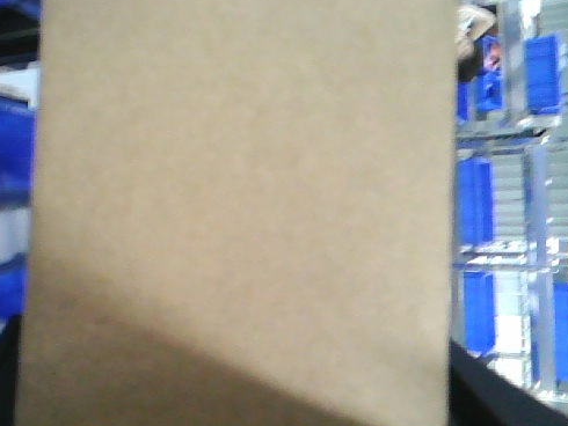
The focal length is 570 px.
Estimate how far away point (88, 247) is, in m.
0.081
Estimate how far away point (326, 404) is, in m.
0.077
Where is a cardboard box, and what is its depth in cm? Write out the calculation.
Location: (239, 168)
Edge pixels: (32, 209), (451, 219)
Size in pixels = sqrt((451 - 32)^2 + (219 - 209)^2) = 419 px
Real size: about 5.7 cm
Distance from the camera = focal length * real size / size in pixels = 570 * 5.7 / 419 = 7.8 cm
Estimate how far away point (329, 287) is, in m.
0.078
